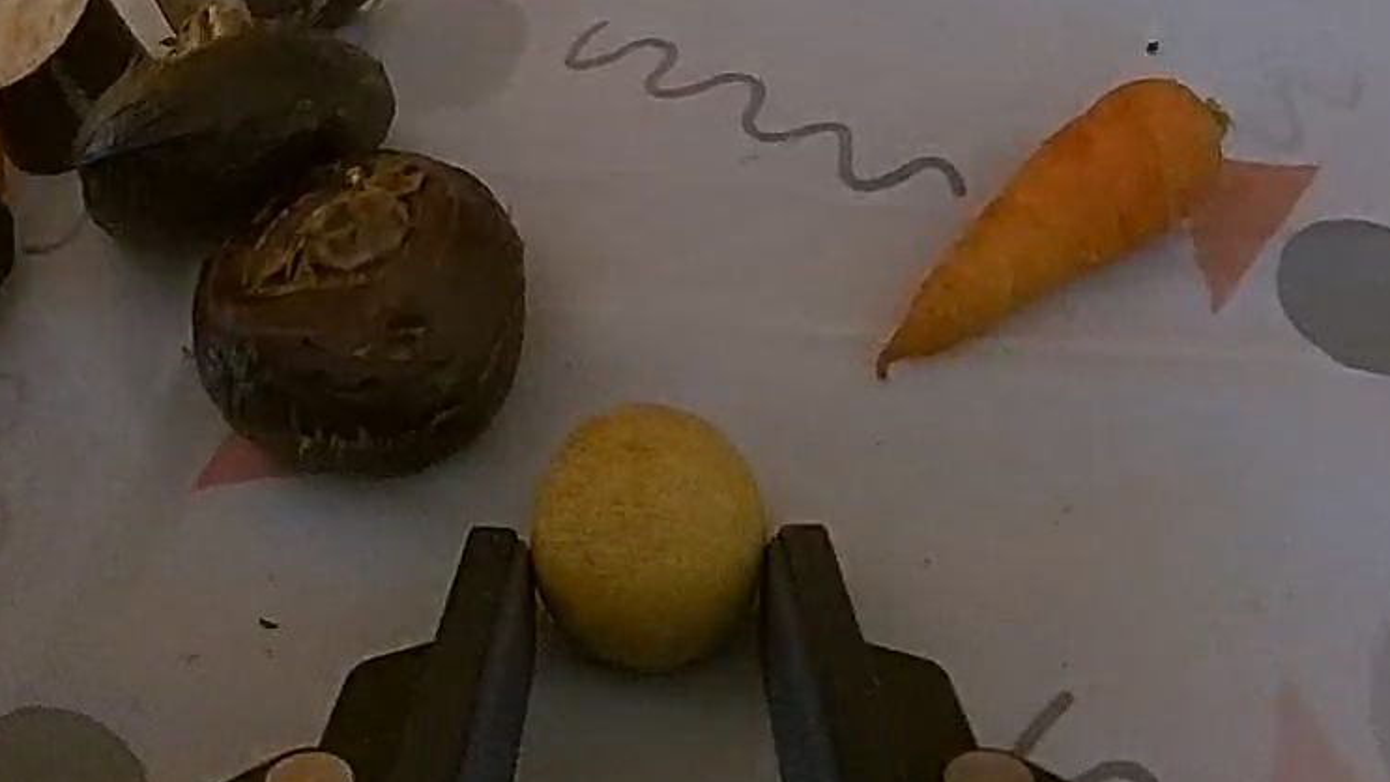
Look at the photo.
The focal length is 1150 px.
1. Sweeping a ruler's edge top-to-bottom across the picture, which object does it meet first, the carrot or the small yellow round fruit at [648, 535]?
The carrot.
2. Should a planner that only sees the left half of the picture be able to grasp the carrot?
No.
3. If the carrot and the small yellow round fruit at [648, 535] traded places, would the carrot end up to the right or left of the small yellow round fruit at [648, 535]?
Left.
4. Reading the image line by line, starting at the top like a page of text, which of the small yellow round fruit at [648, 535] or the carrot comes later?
The small yellow round fruit.
